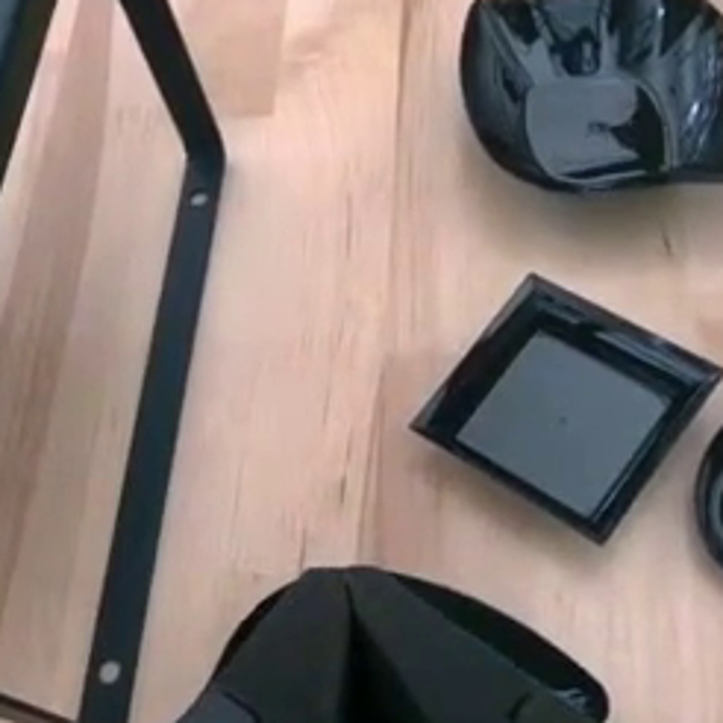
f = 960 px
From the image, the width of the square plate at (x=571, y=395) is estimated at 0.060 metres.
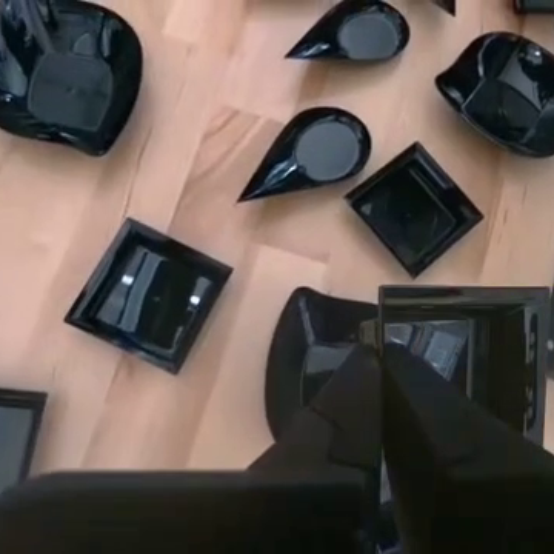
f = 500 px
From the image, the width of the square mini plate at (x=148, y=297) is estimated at 0.061 metres.
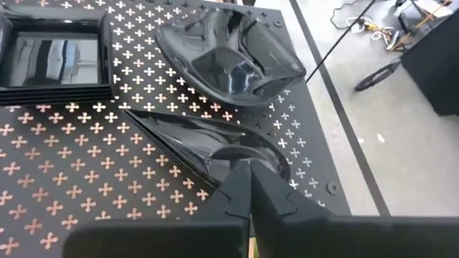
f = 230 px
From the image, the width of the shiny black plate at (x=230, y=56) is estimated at 0.094 metres.
